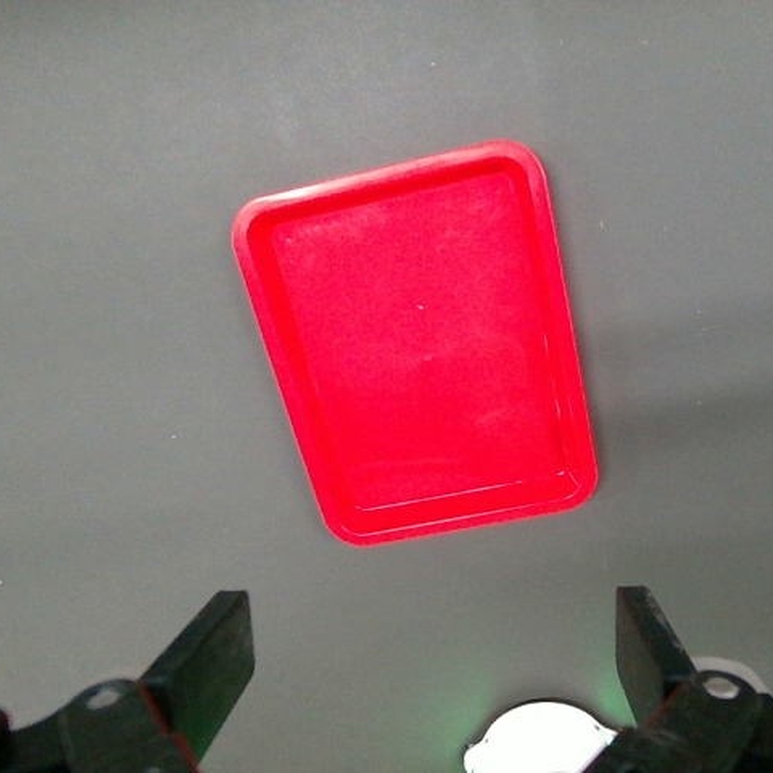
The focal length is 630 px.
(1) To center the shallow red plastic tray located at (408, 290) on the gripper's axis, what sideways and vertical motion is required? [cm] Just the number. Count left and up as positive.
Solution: [5.0, 11.9]
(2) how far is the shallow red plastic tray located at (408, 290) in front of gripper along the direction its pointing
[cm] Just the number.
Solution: 40.2
